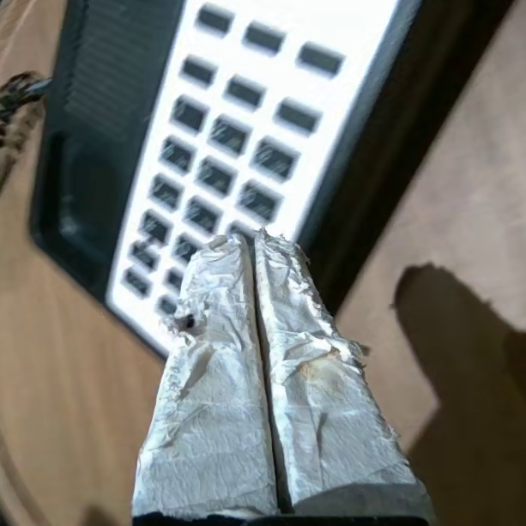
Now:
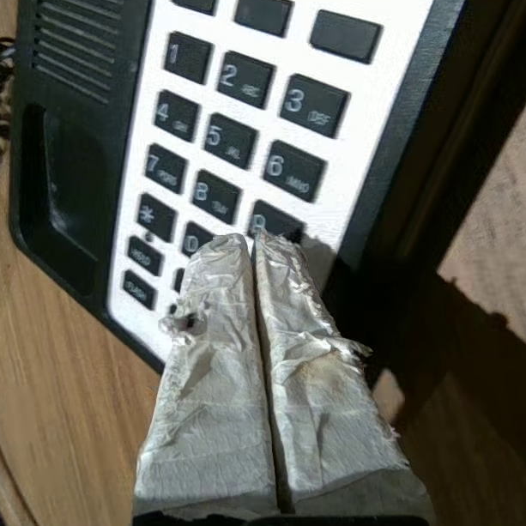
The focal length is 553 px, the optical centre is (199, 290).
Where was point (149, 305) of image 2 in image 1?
[144, 295]
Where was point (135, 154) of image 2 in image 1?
[142, 179]
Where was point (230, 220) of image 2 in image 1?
[213, 233]
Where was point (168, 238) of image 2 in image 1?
[164, 244]
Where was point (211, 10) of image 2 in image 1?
[210, 83]
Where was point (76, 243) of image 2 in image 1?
[84, 244]
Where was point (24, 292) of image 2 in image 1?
[27, 284]
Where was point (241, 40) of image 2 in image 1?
[229, 107]
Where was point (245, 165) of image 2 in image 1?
[227, 194]
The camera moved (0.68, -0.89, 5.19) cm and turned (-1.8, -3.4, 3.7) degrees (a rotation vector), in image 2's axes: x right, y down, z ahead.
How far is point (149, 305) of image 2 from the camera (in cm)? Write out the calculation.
Same point in image 1: (144, 295)
Lens distortion: small
With the camera's turn undone = (144, 295) rotated by (1.8, 3.4, -3.7) degrees = (177, 280)
Shift in x = 177 − 149 = 28 px
Pixels from centre = 177 − 199 = -22 px
Depth = (focal length × move right − pixels from centre × move ahead) / shift = (553 × 0.68 − (-22) × 5.19) / 28 = (376.04 − (-114.18)) / 28 = 490.22 / 28 = 17.5 cm
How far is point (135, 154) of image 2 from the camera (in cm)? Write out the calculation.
Same point in image 1: (142, 179)
Lens distortion: small
With the camera's turn undone = (142, 179) rotated by (1.8, 3.4, -3.7) degrees = (167, 164)
Shift in x = 167 − 135 = 32 px
Pixels from centre = 167 − 199 = -32 px
Depth = (focal length × move right − pixels from centre × move ahead) / shift = (553 × 0.68 − (-32) × 5.19) / 32 = (376.04 − (-166.08)) / 32 = 542.12 / 32 = 16.9 cm
